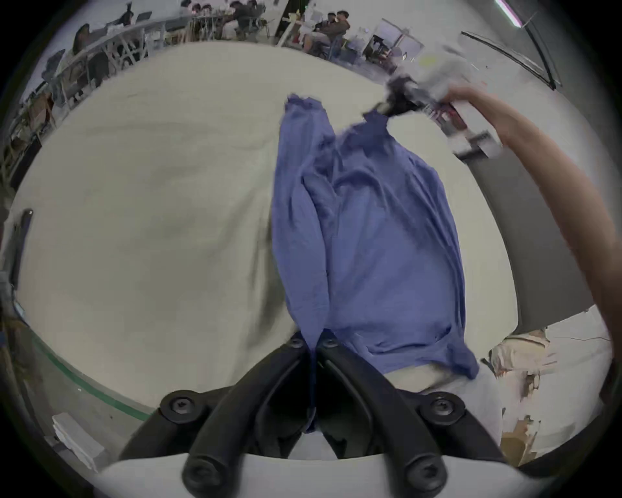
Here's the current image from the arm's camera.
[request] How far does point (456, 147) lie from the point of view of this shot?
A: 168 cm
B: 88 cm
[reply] B: 88 cm
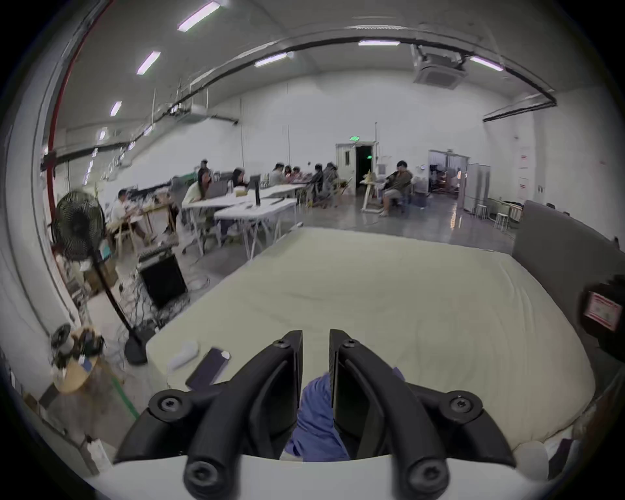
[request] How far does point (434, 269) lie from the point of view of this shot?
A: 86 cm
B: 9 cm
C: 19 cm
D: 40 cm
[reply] A: 86 cm
